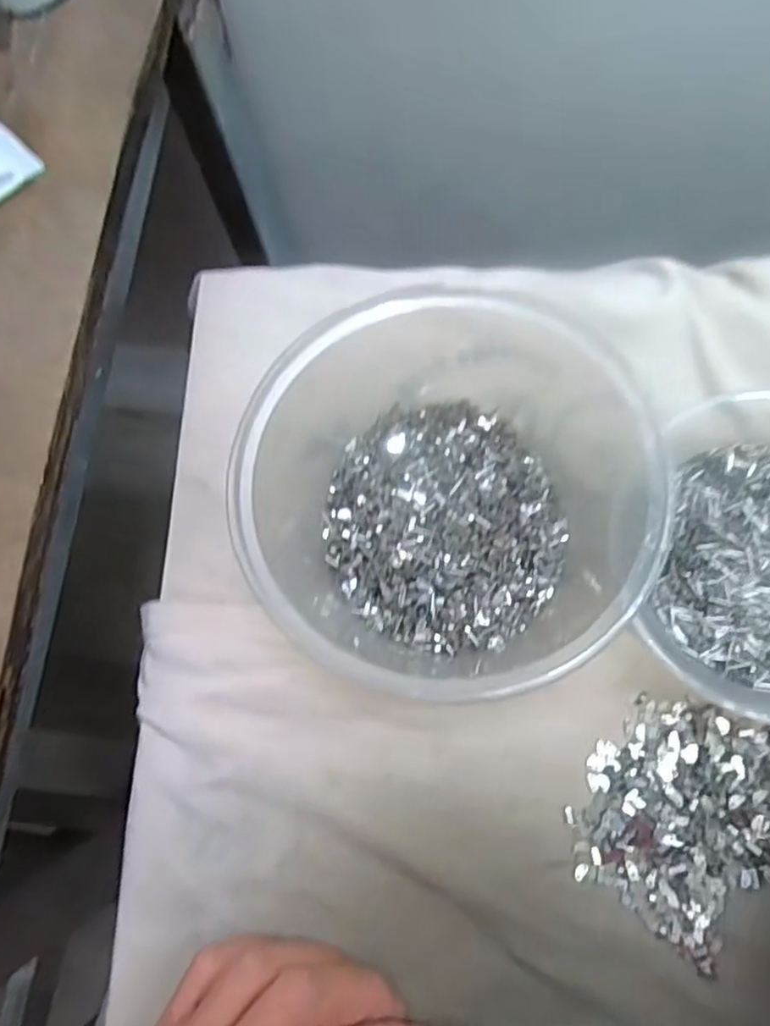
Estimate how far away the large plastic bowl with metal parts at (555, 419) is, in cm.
25.9
